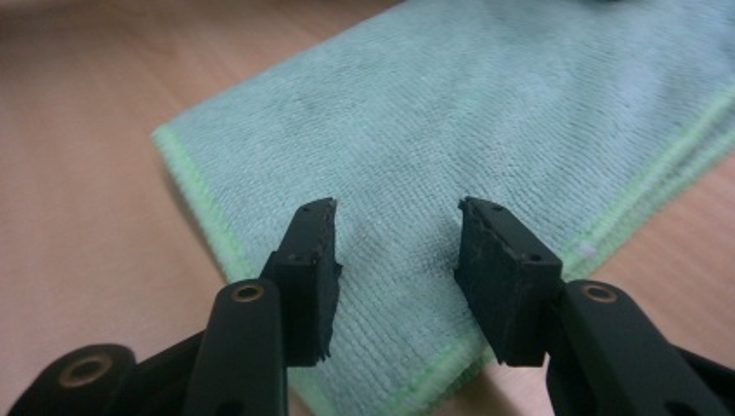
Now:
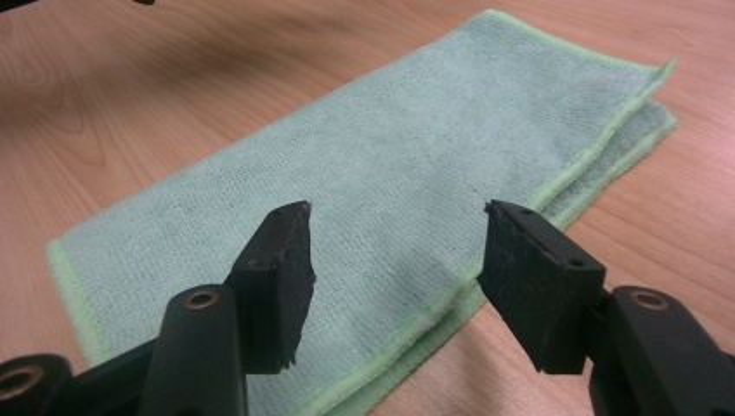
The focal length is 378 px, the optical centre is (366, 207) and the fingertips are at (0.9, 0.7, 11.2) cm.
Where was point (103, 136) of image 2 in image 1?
[169, 22]
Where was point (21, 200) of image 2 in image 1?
[86, 84]
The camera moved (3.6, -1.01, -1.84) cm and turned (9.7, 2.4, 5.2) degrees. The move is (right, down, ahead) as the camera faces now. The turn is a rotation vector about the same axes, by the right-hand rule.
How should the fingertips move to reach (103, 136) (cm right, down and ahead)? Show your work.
Match in image 1: (169, 22)
Lens distortion: small
Without the rotation = (169, 22) rotated by (-9.7, -2.4, -5.2) degrees = (149, 111)
Shift in x = 149 - 103 = 46 px
Pixels from centre = 149 - 366 = -217 px
Depth = (focal length * move right - pixels from centre * move ahead) / shift = (378 * 3.6 - (-217) * (-1.84)) / 46 = (1360.8 - 399.28) / 46 = 961.52 / 46 = 20.9 cm
Right of the camera ≈ -14.7 cm
Down from the camera ≈ -4.0 cm
From the fingertips = (right, down, depth) - fingertips = (-14.7, -4.0, 20.9) - (0.9, 0.7, 11.2) = (-15.6, -4.7, 9.7) cm
Between the fingers? no
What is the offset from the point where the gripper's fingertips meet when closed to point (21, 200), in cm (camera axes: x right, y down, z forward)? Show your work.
Match in image 1: (86, 84)
Lens distortion: small
Without the rotation = (86, 84) rotated by (-9.7, -2.4, -5.2) degrees = (64, 175)
Shift in x = 64 - 21 = 43 px
Pixels from centre = 64 - 366 = -302 px
Depth = (focal length * move right - pixels from centre * move ahead) / shift = (378 * 3.6 - (-302) * (-1.84)) / 43 = (1360.8 - 555.68) / 43 = 805.12 / 43 = 18.7 cm
Right of the camera = (x - centre x) * depth / focal length = (21 - 366) * 18.7 / 378 = -17.1 cm
Down from the camera = (y - centre y) * depth / focal length = (200 - 207) * 18.7 / 378 = -0.3 cm
From the fingertips = (right, down, depth) - fingertips = (-17.1, -0.3, 18.7) - (0.9, 0.7, 11.2) = (-18.0, -1.0, 7.5) cm
Between the fingers? no
